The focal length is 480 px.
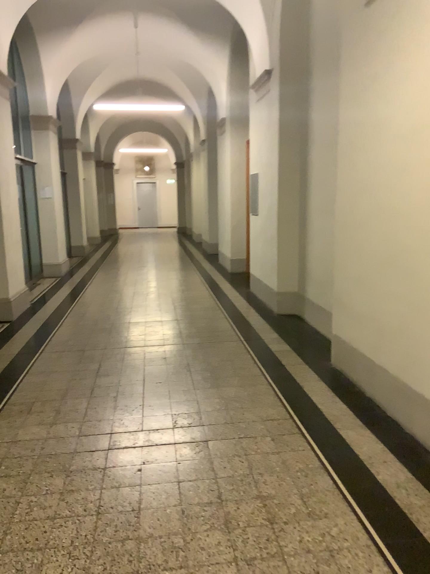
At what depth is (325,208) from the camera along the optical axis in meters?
4.99

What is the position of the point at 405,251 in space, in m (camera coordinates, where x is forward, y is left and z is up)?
(2.94, -1.18, 0.18)

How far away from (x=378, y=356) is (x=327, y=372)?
718 millimetres

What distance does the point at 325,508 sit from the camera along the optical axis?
7.46 ft

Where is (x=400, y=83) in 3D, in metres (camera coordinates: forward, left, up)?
(2.89, -1.13, 1.20)

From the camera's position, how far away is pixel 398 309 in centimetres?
305

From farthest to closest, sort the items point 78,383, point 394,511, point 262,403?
point 78,383 > point 262,403 > point 394,511

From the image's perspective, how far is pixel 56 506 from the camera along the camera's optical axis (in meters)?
2.32

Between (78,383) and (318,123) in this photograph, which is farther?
(318,123)

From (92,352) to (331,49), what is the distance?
350 cm

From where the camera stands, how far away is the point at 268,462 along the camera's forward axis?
8.83 feet

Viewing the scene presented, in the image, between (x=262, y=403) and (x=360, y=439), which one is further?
(x=262, y=403)

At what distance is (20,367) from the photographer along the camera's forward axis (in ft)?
14.0

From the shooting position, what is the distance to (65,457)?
2.76m

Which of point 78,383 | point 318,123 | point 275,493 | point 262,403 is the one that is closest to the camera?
point 275,493

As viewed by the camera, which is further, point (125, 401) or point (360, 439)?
point (125, 401)

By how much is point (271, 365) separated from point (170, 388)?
3.21 feet

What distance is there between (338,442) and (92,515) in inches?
58.2

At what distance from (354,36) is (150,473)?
3306mm

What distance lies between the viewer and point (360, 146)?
137 inches

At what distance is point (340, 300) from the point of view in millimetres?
4156

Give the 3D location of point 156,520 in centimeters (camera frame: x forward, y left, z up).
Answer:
(221, 27, -111)

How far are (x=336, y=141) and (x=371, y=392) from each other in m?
2.37
